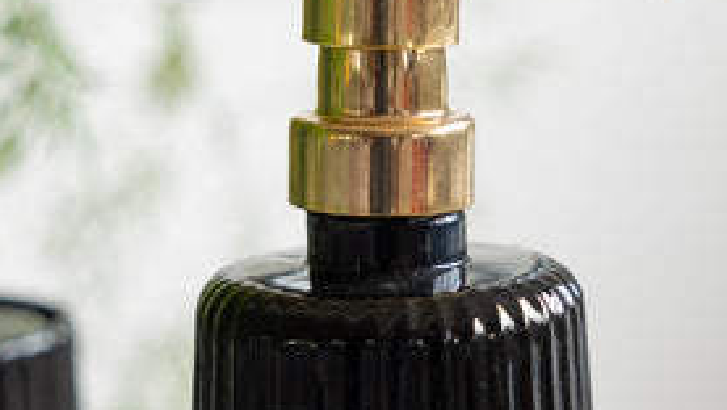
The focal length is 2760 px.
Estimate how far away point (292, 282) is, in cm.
46.2
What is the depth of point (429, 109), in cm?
45.5
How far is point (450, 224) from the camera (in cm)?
46.0
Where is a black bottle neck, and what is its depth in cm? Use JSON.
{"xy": [387, 253], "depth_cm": 45.7}
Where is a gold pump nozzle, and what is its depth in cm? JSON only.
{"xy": [400, 38], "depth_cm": 44.6}
